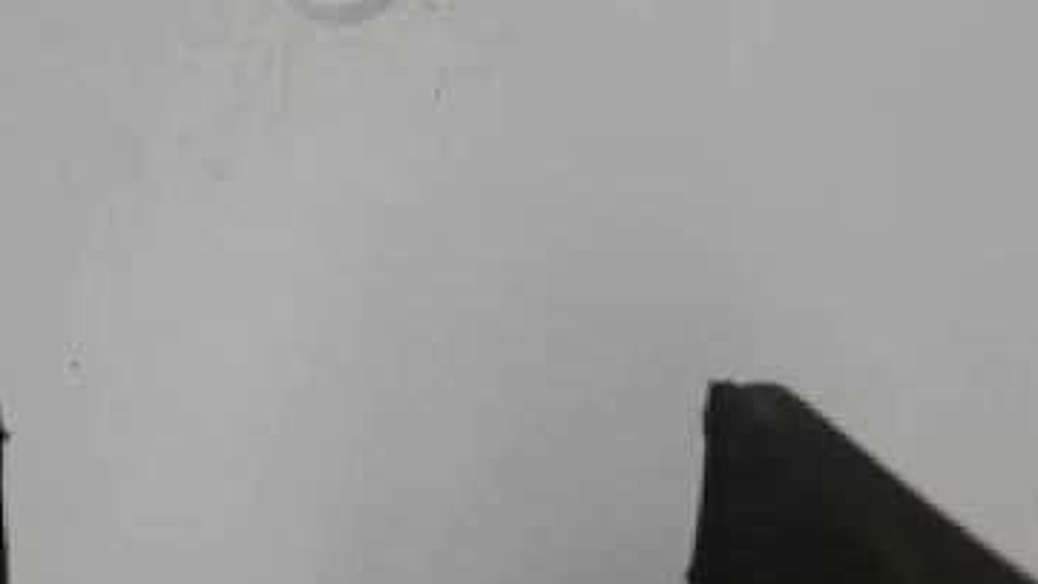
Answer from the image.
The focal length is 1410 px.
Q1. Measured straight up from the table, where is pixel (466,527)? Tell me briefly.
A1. Its height is 0.000 meters.

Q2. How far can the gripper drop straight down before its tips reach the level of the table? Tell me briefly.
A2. The tips are 0.230 meters up.

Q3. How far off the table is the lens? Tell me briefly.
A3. The camera is at 0.342 meters.

